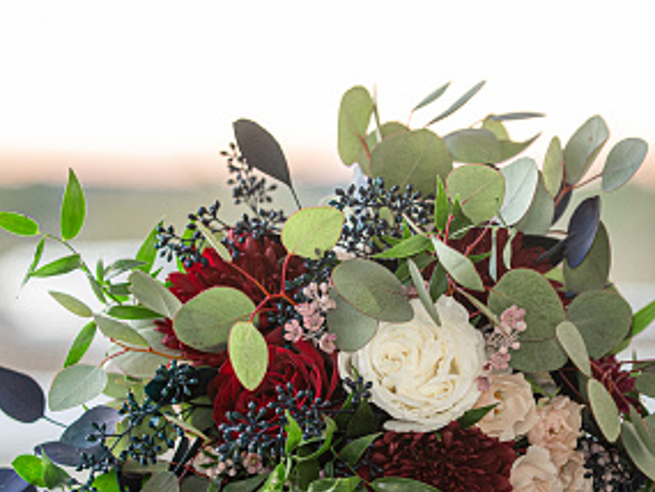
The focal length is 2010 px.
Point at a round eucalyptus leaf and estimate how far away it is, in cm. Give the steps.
Pixel: (212, 318)
Opposite edges: (178, 336), (247, 297)
Span in the image = sqrt((247 - 178)**2 + (336 - 297)**2) = 79 px
True span ~ 4.1 cm
Distance from the camera = focal length * true span / span in the image = 2010 * 4.1 / 79 = 104.3 cm
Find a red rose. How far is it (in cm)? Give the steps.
Pixel: (276, 380)
Opposite edges: (214, 401), (332, 364)
Span in the image = sqrt((332 - 214)**2 + (401 - 364)**2) = 124 px
True span ~ 6.4 cm
Distance from the camera = focal length * true span / span in the image = 2010 * 6.4 / 124 = 103.7 cm
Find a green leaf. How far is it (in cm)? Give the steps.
Pixel: (536, 318)
Opposite edges: (518, 270), (548, 369)
Span in the image = sqrt((548 - 518)**2 + (369 - 270)**2) = 103 px
True span ~ 5.4 cm
Distance from the camera = focal length * true span / span in the image = 2010 * 5.4 / 103 = 105.4 cm
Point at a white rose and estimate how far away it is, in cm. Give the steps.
Pixel: (421, 366)
Opposite edges: (373, 394), (481, 336)
Span in the image = sqrt((481 - 373)**2 + (394 - 336)**2) = 123 px
True span ~ 6.3 cm
Distance from the camera = focal length * true span / span in the image = 2010 * 6.3 / 123 = 103.0 cm
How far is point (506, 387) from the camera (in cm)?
107.3
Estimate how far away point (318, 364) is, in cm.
104.8
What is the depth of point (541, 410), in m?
1.09
